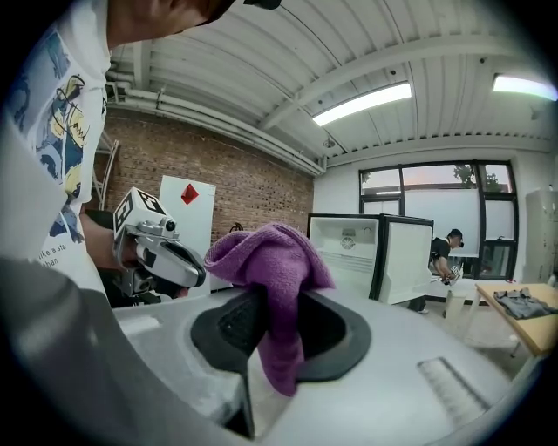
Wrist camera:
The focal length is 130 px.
[INFO] camera-to-spot at column 386, row 188 distance: 2.08 m
[INFO] the spot at column 207, row 213 range from camera: 1.10 m
[INFO] the spot at column 316, row 206 camera depth: 3.02 m
[INFO] the spot at column 323, row 178 depth value: 2.89 m
